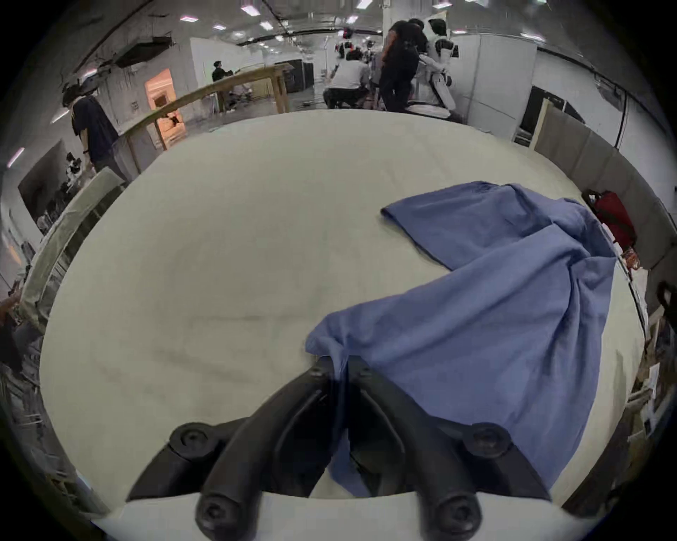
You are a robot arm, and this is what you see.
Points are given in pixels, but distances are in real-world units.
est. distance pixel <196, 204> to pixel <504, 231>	44.0 cm
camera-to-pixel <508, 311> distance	13.3 cm
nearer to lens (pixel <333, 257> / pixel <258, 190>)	pixel <333, 257>
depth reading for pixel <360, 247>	18.5 cm
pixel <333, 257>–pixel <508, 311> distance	16.7 cm
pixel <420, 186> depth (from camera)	25.3 cm
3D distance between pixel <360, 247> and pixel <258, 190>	17.8 cm
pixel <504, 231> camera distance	19.2 cm
